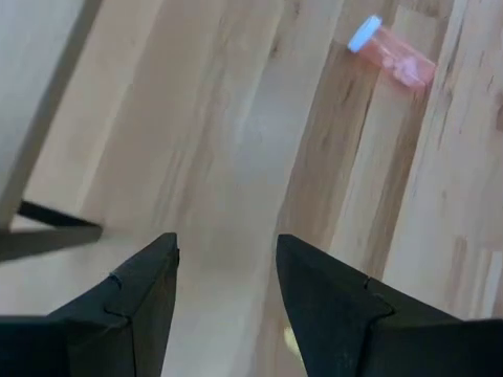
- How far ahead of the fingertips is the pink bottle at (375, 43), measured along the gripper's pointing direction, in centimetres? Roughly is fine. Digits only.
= 19
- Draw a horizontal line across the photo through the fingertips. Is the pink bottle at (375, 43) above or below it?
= above
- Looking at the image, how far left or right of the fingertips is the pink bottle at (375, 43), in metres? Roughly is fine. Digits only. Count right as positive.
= 0.12
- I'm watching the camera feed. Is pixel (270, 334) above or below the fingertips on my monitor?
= below
